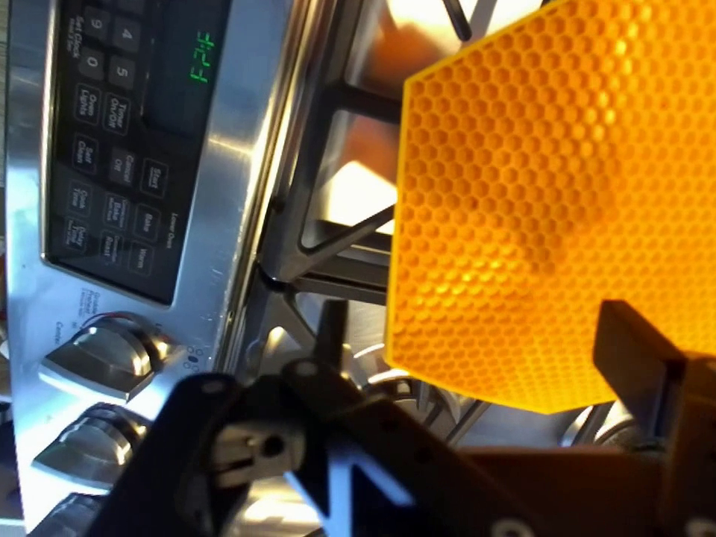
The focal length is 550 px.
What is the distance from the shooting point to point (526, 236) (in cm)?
18.8

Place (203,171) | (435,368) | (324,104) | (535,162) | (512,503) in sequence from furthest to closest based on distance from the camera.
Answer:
(203,171) > (324,104) > (435,368) > (535,162) > (512,503)

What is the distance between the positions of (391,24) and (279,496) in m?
0.358

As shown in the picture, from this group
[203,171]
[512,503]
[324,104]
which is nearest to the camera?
[512,503]

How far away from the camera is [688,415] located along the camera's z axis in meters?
0.095

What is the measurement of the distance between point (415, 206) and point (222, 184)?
147 millimetres

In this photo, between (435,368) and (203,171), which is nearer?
(435,368)

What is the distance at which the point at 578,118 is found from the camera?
0.576 ft

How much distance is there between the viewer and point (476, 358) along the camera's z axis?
20.3 cm

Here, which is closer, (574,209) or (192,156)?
(574,209)

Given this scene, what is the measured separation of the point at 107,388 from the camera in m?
0.307

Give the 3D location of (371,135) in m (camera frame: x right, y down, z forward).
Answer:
(0.007, -0.069, 0.284)

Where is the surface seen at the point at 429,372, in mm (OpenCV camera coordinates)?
(27, 38, 201)

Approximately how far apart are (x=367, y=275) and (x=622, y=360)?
20.2 cm

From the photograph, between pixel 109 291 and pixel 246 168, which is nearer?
pixel 246 168

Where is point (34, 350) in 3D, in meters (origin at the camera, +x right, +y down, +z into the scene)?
(-0.204, 0.052, 0.350)

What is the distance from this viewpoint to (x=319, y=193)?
0.958ft

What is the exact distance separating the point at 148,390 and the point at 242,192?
14.9 centimetres

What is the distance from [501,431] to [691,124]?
0.319 m

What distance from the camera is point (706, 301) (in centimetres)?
21.1

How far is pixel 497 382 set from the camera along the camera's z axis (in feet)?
0.687

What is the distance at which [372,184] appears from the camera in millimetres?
299

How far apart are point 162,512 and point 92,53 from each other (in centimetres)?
27.6
